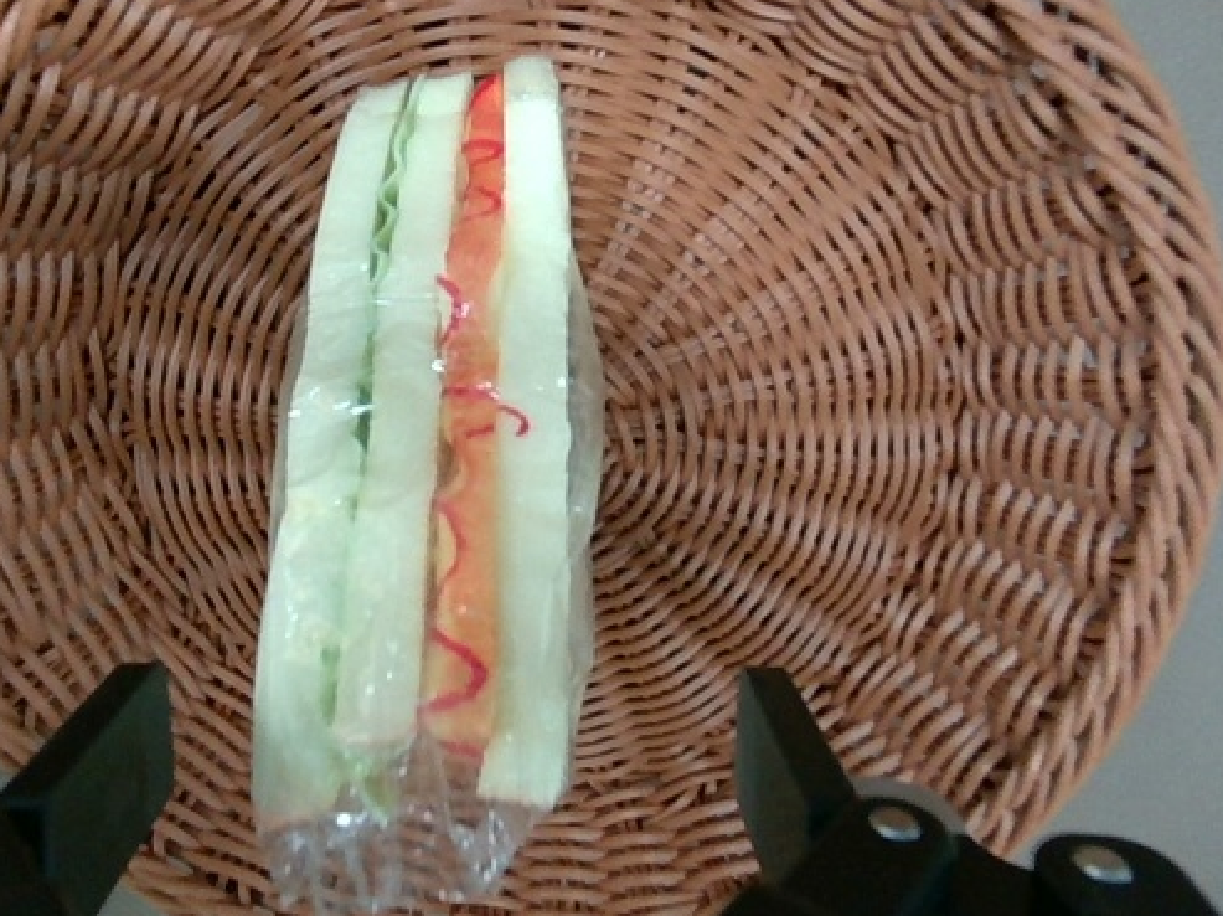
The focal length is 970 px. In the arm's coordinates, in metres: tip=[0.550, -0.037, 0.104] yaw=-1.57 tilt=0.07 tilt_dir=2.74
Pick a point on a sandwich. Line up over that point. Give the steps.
Sandwich: pixel (440, 537)
Where the gripper would land: (461, 681)
Offset right in the picture ~ -0.002 m
Offset up in the picture ~ 0.028 m
Picture right, in the arm's axes = (cos(yaw), sin(yaw)) = (cos(-1.57), sin(-1.57)) = (0.001, -1.000)
Picture up, in the arm's axes = (-sin(yaw), cos(yaw)) = (1.000, 0.001)
Move = offset right * picture right + offset up * picture up = -0.002 * (0.001, -1.000) + 0.028 * (1.000, 0.001) = (0.028, 0.002) m
Target = tip + move = (0.550, -0.037) + (0.028, 0.002) = (0.578, -0.035) m
Length of the move = sqrt(0.028**2 + 0.002**2) = 0.028 m
Lined up already (within 0.02 m)? 0.028 >= 0.02, so no
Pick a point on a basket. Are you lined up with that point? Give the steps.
Basket: pixel (924, 261)
Where the gripper would land: (461, 681)
Offset right in the picture ~ 0.107 m
Offset up in the picture ~ 0.060 m
Picture right, in the arm's axes = (cos(yaw), sin(yaw)) = (cos(-1.57), sin(-1.57)) = (0.001, -1.000)
Picture up, in the arm's axes = (-sin(yaw), cos(yaw)) = (1.000, 0.001)
Move = offset right * picture right + offset up * picture up = 0.107 * (0.001, -1.000) + 0.060 * (1.000, 0.001) = (0.060, -0.107) m
Target = tip + move = (0.550, -0.037) + (0.060, -0.107) = (0.610, -0.144) m
Length of the move = sqrt(0.060**2 + (-0.107)**2) = 0.123 m
Lined up (within 0.02 m)? 0.123 >= 0.02, so no
